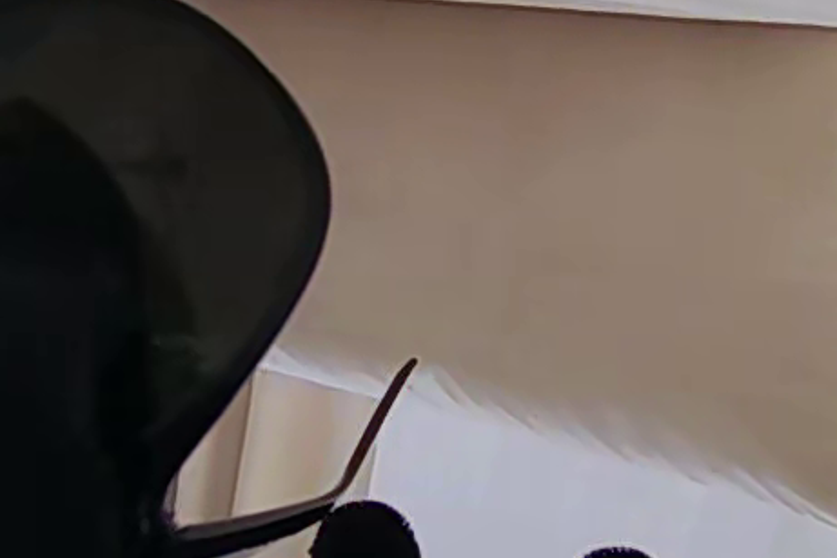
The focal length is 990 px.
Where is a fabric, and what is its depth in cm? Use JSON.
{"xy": [658, 242], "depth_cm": 47.1}
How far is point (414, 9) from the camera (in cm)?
51.7
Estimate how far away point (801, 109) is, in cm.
43.9
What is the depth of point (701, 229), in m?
0.461
